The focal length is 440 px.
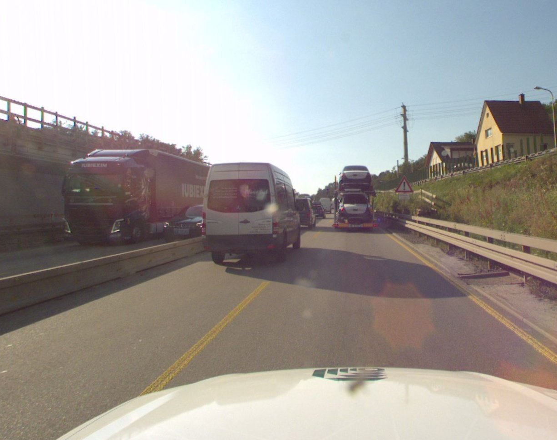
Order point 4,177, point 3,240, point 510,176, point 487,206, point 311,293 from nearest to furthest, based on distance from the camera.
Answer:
point 311,293 < point 3,240 < point 487,206 < point 4,177 < point 510,176

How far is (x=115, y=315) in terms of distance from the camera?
6725 millimetres

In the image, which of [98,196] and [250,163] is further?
[98,196]

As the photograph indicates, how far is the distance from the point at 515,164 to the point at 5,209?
29.0 meters

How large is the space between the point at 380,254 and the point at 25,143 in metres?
18.4

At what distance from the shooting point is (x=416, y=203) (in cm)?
3048

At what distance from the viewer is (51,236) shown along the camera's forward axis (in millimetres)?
20838

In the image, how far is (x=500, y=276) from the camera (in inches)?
339

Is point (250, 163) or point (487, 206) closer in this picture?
point (250, 163)

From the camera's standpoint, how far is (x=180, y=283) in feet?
30.5

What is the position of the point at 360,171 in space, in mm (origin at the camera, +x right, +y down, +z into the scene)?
(4649, -2615, 23465)

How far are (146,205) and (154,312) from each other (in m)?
14.1

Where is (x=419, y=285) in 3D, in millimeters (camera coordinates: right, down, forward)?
(2677, 1211, 7941)

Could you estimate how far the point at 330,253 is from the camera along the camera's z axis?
548 inches

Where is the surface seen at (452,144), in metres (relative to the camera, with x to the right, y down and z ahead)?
(31.76, -13.41, 74.99)

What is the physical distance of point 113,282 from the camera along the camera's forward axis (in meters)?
9.68

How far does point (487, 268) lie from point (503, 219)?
18.8ft

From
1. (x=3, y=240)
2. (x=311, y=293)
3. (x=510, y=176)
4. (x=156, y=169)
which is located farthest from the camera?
(x=510, y=176)

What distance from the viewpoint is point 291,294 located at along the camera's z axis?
7619mm

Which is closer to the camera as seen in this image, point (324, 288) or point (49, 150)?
point (324, 288)

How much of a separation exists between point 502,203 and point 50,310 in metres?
16.3

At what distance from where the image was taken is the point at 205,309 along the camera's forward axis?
271 inches

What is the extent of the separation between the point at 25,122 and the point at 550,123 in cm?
5670
